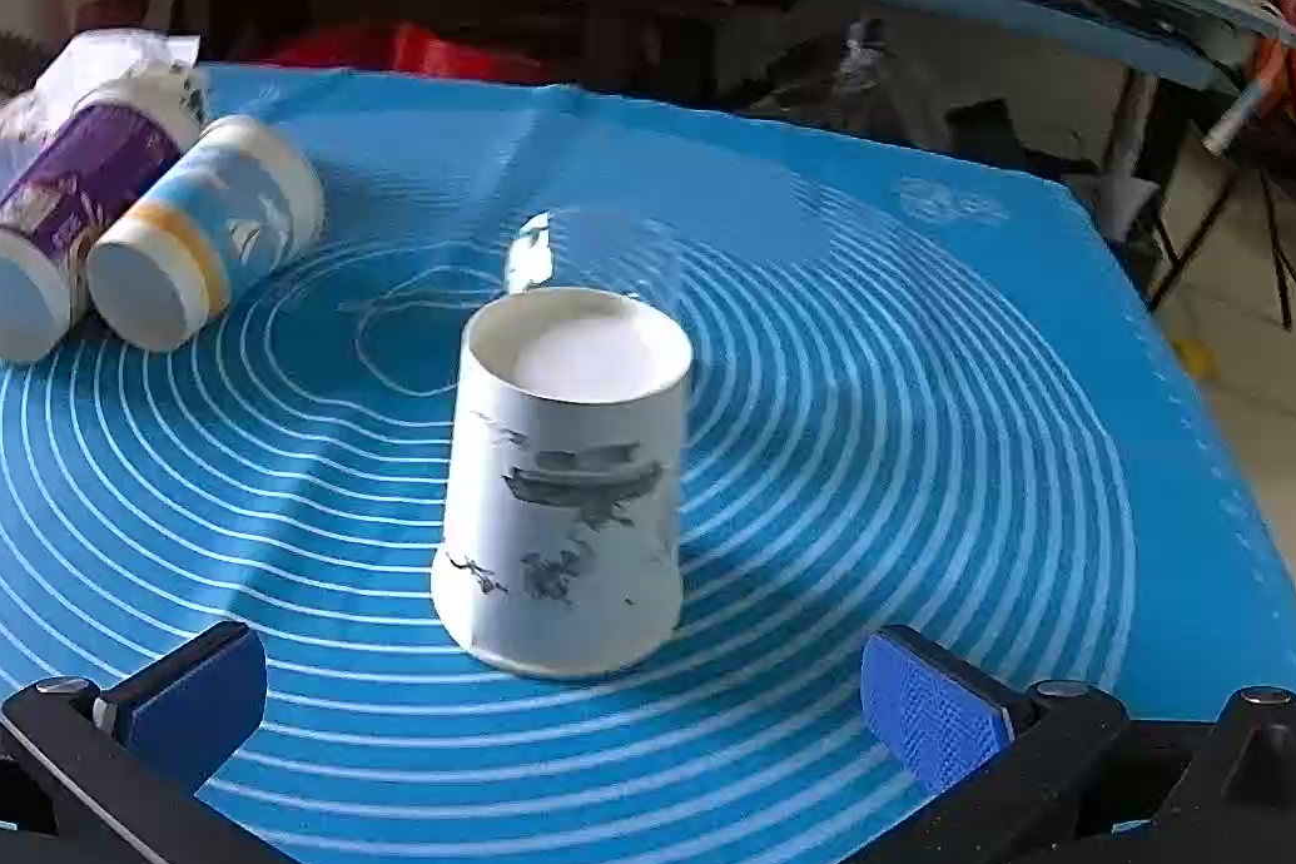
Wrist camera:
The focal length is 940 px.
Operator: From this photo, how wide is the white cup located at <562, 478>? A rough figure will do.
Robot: About 5 cm across.
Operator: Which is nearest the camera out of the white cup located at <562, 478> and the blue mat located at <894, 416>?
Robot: Looks like the white cup.
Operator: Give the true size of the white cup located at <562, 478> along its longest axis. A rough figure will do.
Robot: I'd put the white cup located at <562, 478> at 10 cm.
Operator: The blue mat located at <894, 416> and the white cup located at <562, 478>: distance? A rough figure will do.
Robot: It comes to 18 cm.
